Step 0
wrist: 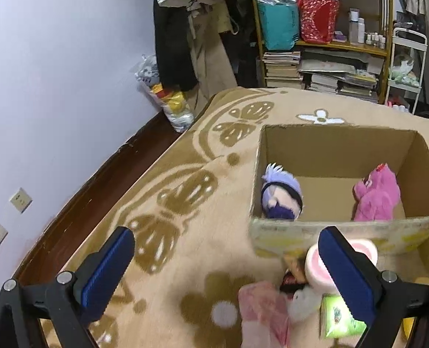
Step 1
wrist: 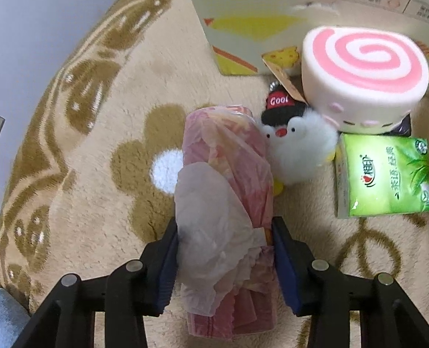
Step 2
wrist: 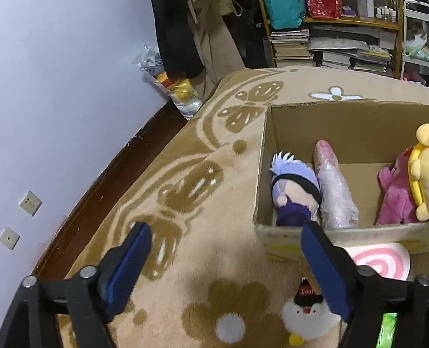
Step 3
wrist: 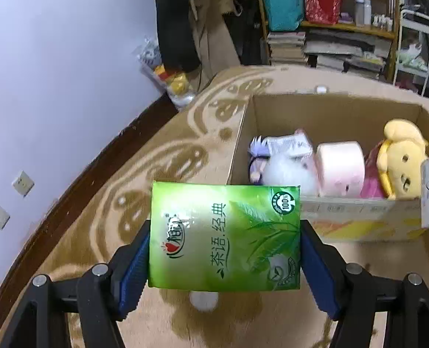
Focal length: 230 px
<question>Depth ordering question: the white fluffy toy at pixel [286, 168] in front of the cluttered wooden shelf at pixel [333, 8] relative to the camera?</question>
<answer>yes</answer>
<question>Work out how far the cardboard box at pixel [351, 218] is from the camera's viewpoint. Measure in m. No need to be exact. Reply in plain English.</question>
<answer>Roughly 0.18 meters.</answer>
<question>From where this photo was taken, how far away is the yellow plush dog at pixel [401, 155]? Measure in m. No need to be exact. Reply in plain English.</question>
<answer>0.18 meters, roughly.</answer>
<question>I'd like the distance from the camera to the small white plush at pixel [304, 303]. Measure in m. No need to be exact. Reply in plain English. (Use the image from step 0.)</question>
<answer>Somewhere near 0.21 meters.</answer>
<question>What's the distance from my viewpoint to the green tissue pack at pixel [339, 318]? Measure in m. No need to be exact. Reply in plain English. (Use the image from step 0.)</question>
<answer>0.19 meters from the camera.</answer>
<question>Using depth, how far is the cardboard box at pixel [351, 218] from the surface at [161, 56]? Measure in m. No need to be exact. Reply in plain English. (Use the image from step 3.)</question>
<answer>That's roughly 1.14 meters.</answer>
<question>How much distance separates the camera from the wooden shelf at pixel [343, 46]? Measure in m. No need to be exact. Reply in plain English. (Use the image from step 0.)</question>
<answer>It's about 0.85 meters away.</answer>
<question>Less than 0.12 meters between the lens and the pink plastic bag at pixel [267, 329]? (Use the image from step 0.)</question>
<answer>no</answer>
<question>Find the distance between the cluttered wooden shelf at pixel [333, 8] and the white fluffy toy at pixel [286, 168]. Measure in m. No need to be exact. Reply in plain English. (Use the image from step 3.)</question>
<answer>The distance is about 1.04 meters.</answer>
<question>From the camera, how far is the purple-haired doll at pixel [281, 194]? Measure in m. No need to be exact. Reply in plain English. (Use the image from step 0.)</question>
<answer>Its depth is about 0.28 meters.</answer>
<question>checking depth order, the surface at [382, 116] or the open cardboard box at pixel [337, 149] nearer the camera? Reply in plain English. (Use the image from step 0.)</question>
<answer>The open cardboard box at pixel [337, 149] is closest.</answer>
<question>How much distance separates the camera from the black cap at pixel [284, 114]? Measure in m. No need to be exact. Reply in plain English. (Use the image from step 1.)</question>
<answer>0.13 meters, roughly.</answer>
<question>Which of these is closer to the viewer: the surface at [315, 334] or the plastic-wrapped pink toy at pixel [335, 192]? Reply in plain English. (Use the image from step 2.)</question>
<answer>The surface at [315, 334], it seems.</answer>
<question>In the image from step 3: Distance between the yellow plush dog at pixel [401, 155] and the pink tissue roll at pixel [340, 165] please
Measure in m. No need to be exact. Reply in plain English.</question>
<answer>Somewhere around 0.07 meters.</answer>
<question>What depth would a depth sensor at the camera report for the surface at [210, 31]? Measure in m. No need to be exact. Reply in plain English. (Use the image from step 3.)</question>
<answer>Its depth is about 0.98 meters.</answer>
